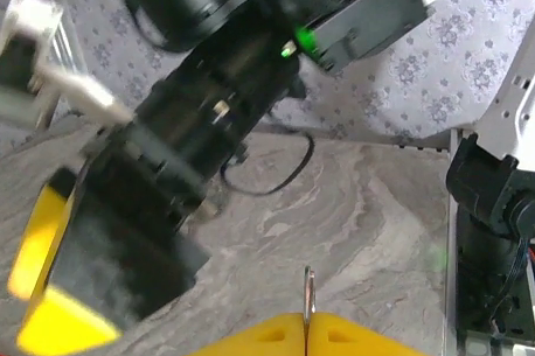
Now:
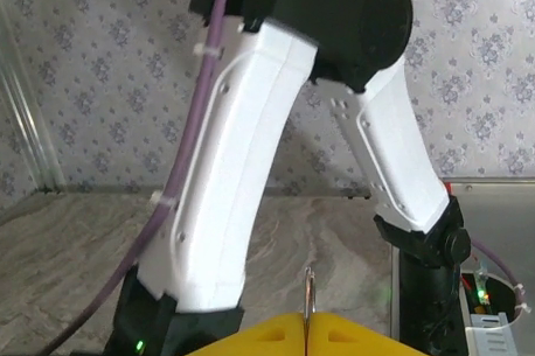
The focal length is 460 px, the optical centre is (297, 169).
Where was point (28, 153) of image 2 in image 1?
hidden
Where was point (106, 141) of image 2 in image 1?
[142, 65]
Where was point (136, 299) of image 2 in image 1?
moved
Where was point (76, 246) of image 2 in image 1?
hidden
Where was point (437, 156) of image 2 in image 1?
[505, 109]
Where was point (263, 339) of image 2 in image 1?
on the gripper
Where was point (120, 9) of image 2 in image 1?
out of view
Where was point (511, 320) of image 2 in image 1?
out of view
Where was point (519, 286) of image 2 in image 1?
out of view
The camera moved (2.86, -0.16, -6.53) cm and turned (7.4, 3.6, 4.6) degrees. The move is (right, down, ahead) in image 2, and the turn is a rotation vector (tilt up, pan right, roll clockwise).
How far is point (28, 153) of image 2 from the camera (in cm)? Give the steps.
Same point in image 1: hidden, so can't triangulate
Depth: about 94.6 cm
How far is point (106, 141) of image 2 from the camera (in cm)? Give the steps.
Same point in image 1: (142, 65)
Lens distortion: small
Without the rotation = (142, 65) rotated by (-7.4, -3.6, -4.6) degrees = (107, 138)
Shift in y = 138 - 141 = -3 px, too small to triangulate
Depth: about 93.8 cm
